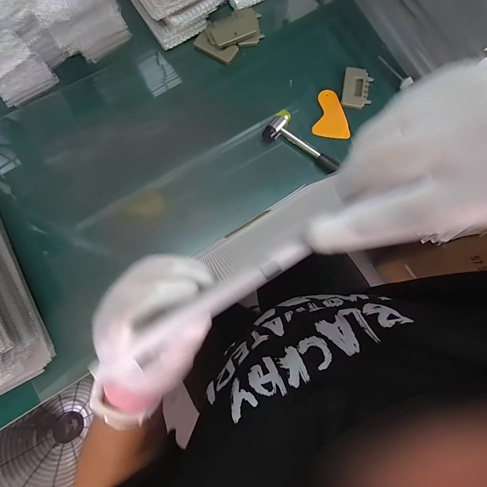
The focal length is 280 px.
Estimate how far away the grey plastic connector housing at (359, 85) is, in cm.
55.5
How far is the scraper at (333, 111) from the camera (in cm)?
54.2
